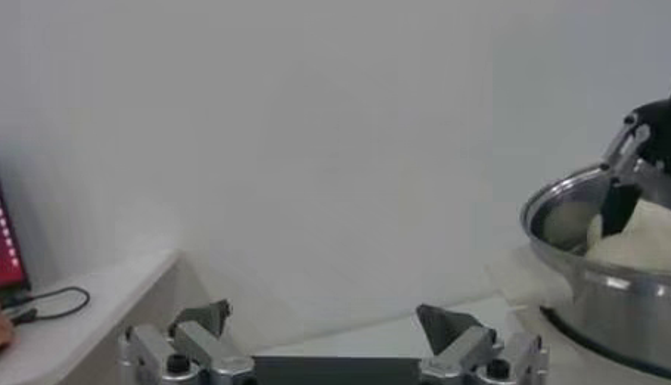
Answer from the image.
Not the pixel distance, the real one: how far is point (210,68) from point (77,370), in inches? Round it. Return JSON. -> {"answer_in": 23}
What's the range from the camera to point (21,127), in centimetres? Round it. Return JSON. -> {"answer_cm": 74}
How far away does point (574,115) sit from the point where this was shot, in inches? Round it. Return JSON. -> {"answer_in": 27}
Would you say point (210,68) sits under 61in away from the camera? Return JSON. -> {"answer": true}
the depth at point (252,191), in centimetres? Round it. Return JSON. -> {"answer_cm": 74}
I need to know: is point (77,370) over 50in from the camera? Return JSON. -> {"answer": false}
